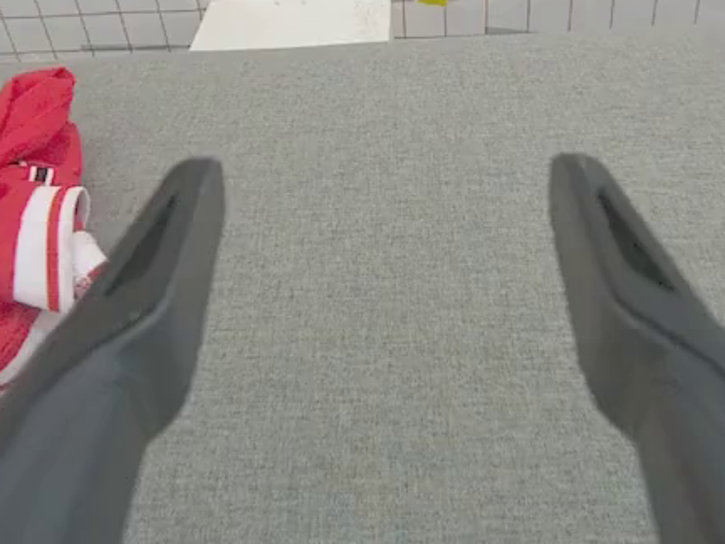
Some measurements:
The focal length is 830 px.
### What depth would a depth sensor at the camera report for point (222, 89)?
Roughly 41.1 centimeters from the viewpoint.

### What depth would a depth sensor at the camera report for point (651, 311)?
Roughly 8.1 centimeters from the viewpoint.

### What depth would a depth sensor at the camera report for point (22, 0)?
Roughly 96.6 centimeters from the viewpoint.

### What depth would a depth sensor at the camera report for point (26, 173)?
Roughly 31.3 centimeters from the viewpoint.

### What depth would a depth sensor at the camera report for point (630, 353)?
Roughly 8.3 centimeters from the viewpoint.

